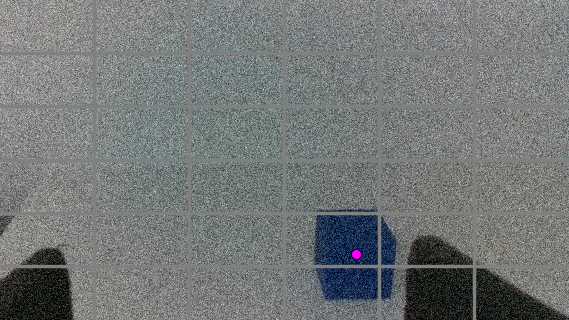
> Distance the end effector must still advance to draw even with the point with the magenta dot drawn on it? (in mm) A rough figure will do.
255 mm forward.
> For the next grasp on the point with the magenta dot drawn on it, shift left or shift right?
It's right for the point with the magenta dot drawn on it.
